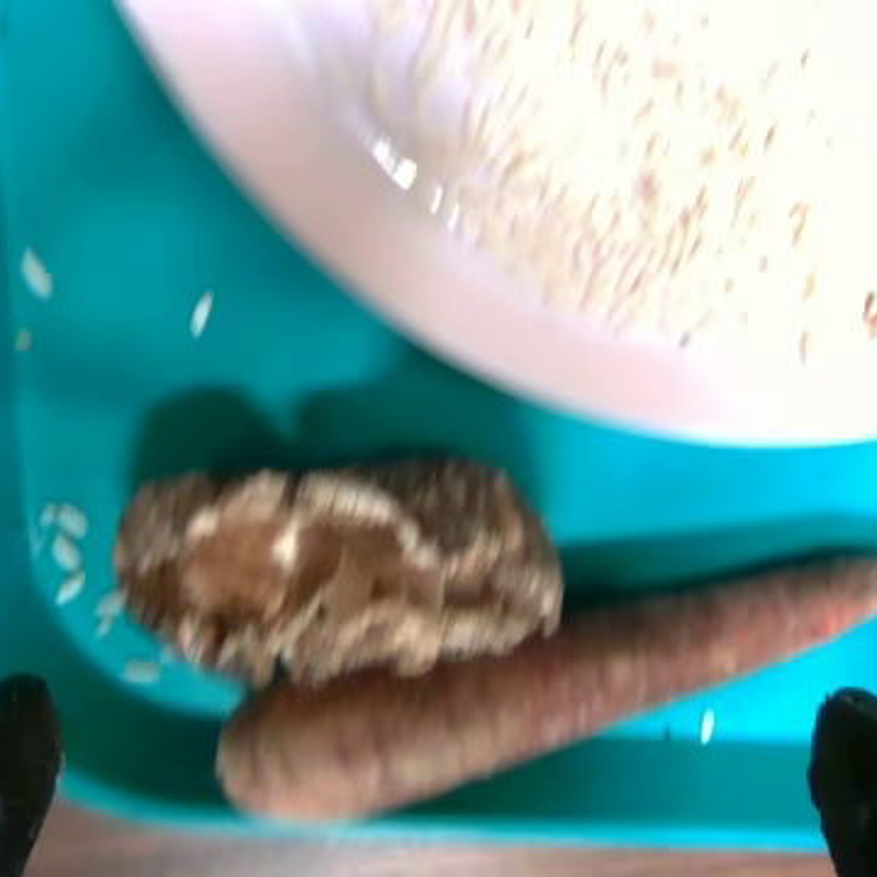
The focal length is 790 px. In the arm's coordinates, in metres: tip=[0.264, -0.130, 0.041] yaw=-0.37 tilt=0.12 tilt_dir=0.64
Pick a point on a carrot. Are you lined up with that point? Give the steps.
Carrot: pixel (352, 746)
Where the gripper would land: (421, 615)
Offset right in the picture ≈ -0.011 m
Offset up in the picture ≈ -0.025 m
Picture right, in the arm's axes = (cos(yaw), sin(yaw)) = (cos(-0.37), sin(-0.37)) = (0.932, -0.362)
Picture up, in the arm's axes = (-sin(yaw), cos(yaw)) = (0.362, 0.932)
Move = offset right × picture right + offset up × picture up = -0.011 × (0.932, -0.362) + (-0.025) × (0.362, 0.932) = (-0.019, -0.019) m
Goal = tip + move = (0.264, -0.130) + (-0.019, -0.019) = (0.245, -0.149) m
Length of the move = √((-0.019)² + (-0.019)²) = 0.027 m
Lined up (within 0.02 m)? 0.027 ≥ 0.02, so no
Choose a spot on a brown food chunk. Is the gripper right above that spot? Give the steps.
Brown food chunk: pixel (330, 571)
Where the gripper would land: (421, 615)
Offset right in the picture ≈ -0.014 m
Offset up in the picture ≈ 0.004 m
Picture right, in the arm's axes = (cos(yaw), sin(yaw)) = (cos(-0.37), sin(-0.37)) = (0.932, -0.362)
Picture up, in the arm's axes = (-sin(yaw), cos(yaw)) = (0.362, 0.932)
Move = offset right × picture right + offset up × picture up = -0.014 × (0.932, -0.362) + 0.004 × (0.362, 0.932) = (-0.012, 0.009) m
Goal = tip + move = (0.264, -0.130) + (-0.012, 0.009) = (0.252, -0.121) m
Length of the move = √((-0.012)² + 0.009²) = 0.015 m
Lined up (within 0.02 m)? 0.015 < 0.02, so yes
